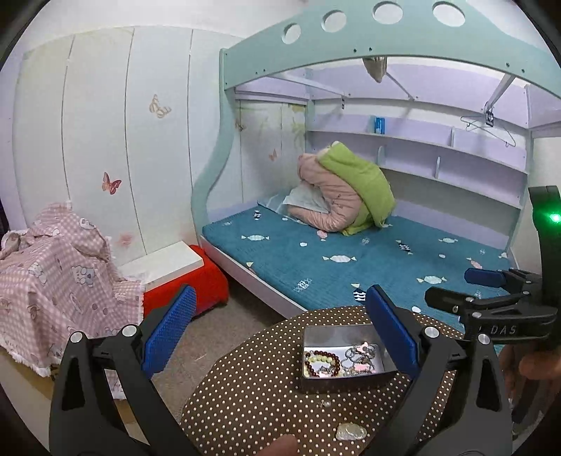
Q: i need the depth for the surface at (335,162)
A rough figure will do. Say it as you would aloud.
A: One thousand two hundred eighty-nine millimetres
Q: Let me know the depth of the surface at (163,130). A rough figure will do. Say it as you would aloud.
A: One thousand twenty-nine millimetres
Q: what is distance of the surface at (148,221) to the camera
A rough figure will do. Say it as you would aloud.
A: One thousand one hundred thirty-four millimetres
